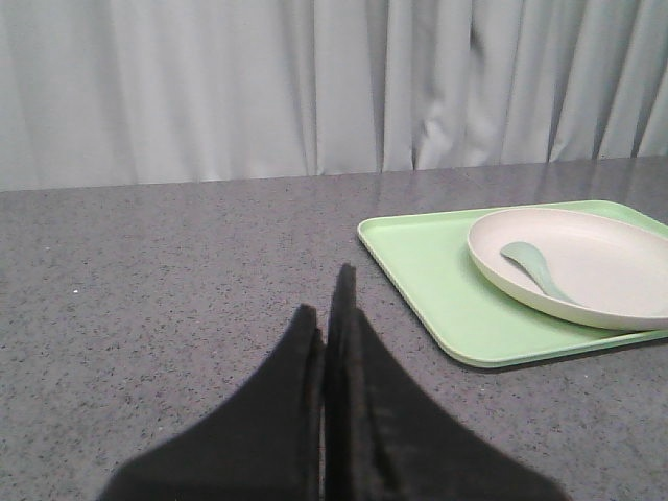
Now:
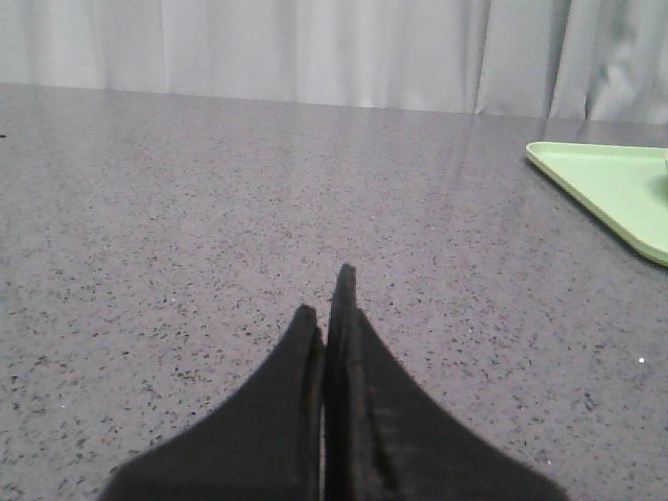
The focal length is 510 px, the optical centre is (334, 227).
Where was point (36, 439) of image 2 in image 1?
out of view
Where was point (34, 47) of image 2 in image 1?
out of view
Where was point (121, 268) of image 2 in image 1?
out of view
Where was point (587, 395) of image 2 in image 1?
out of view
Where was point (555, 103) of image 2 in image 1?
[386, 159]
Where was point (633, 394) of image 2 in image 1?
out of view
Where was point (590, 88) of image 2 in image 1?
[414, 142]
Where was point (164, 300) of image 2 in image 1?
out of view
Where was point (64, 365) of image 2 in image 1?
out of view
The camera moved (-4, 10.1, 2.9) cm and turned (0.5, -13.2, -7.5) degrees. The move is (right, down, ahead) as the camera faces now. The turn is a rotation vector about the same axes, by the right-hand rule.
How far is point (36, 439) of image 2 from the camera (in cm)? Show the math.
Match in image 1: out of view, so can't triangulate
Depth by eye ≈ 18.3 cm
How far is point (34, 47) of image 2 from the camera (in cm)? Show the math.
Match in image 1: out of view, so can't triangulate
Depth by eye ≈ 69.8 cm
